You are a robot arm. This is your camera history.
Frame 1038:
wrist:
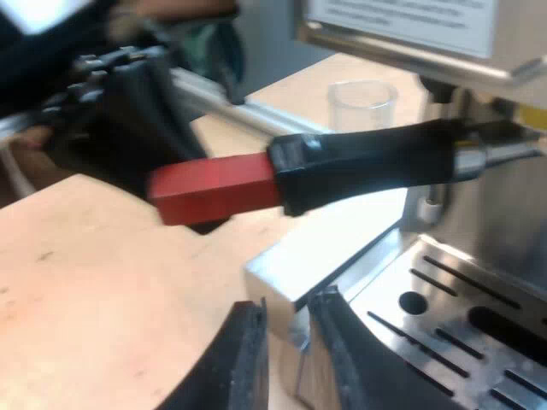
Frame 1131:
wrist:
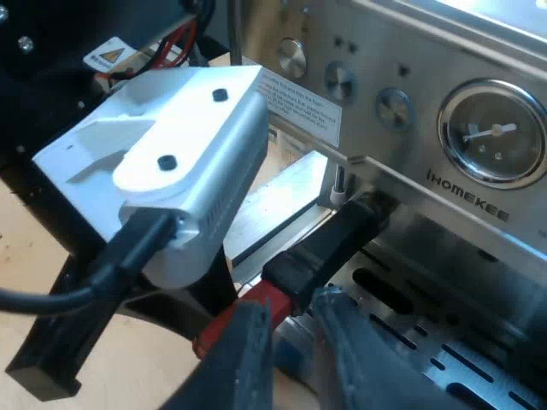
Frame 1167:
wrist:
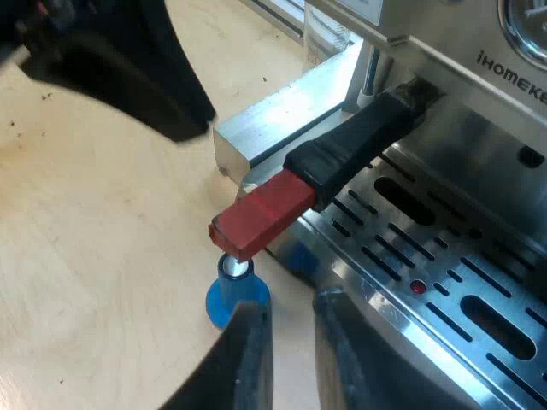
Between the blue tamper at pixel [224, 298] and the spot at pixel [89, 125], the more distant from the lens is the spot at pixel [89, 125].
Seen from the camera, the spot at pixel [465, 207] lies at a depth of 407 mm.
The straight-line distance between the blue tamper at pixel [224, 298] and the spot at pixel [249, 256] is 165 mm.
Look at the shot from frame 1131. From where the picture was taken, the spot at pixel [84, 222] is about 203 mm away.
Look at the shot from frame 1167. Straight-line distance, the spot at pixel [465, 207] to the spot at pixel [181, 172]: 254 mm.
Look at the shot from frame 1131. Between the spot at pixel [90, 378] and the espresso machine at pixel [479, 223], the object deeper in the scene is the spot at pixel [90, 378].
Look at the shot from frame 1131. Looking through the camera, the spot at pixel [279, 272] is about 261 mm away.
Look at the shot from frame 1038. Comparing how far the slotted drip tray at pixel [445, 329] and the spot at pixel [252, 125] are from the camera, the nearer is the slotted drip tray at pixel [445, 329].
